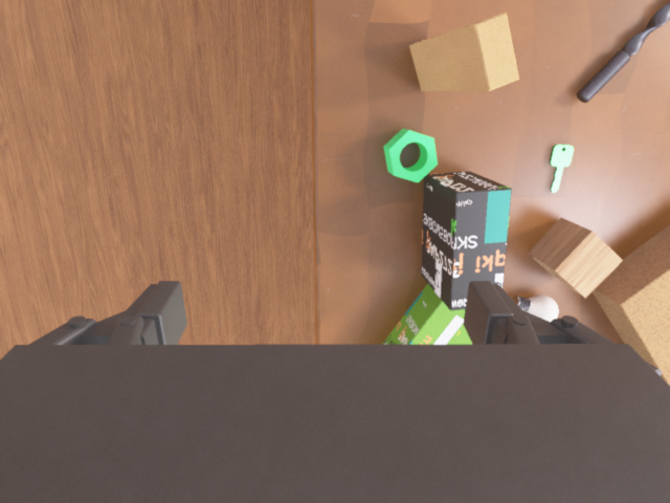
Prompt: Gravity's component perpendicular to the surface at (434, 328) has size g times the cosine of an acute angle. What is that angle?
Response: 0°

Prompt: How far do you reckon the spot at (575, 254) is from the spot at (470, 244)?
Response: 4.7 inches

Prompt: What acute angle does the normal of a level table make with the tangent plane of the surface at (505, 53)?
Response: 90°

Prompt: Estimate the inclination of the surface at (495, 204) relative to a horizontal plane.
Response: 0°

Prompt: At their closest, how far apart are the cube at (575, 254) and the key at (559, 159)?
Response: 1.1 inches

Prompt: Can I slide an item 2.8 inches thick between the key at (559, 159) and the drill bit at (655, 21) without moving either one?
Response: no

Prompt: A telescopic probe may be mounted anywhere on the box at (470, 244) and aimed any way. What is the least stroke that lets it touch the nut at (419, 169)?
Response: 0.2 inches

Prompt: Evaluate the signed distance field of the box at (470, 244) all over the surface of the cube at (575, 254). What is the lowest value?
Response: 2.5 inches

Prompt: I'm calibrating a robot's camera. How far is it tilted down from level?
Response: 69°

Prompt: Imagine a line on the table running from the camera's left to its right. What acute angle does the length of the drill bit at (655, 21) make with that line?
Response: 47°

